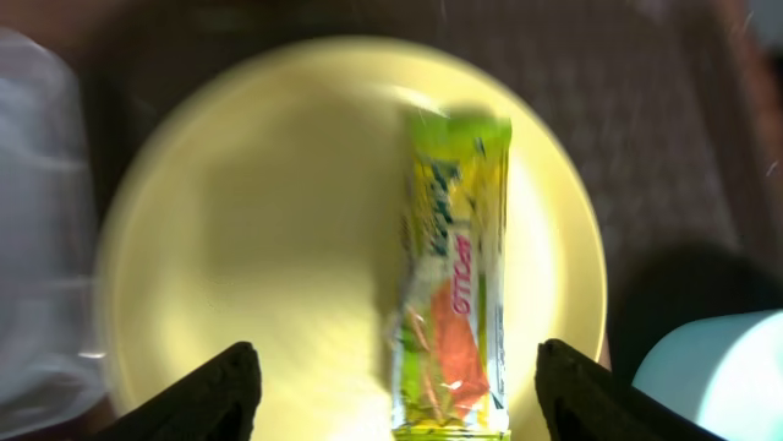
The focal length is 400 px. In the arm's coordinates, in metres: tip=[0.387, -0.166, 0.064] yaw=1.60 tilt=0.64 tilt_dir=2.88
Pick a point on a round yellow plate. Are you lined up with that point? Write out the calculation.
Round yellow plate: pixel (251, 243)
Where the gripper would land if lowered straight down: (355, 328)
Error right in the image ≈ -0.043 m
Error up in the image ≈ 0.033 m
Image right, in the arm's axes = (cos(yaw), sin(yaw)) = (cos(1.60), sin(1.60)) = (-0.029, 1.000)
Image up, in the arm's axes = (-sin(yaw), cos(yaw)) = (-1.000, -0.029)
Move = error right · image right + error up · image up = -0.043 · (-0.029, 1.000) + 0.033 · (-1.000, -0.029) = (-0.032, -0.044) m
New position = tip + move = (0.387, -0.166) + (-0.032, -0.044) = (0.355, -0.210) m
Distance to move = √((-0.032)² + (-0.044)²) = 0.054 m
Lined up (within 0.02 m)? 0.054 ≥ 0.02, so no
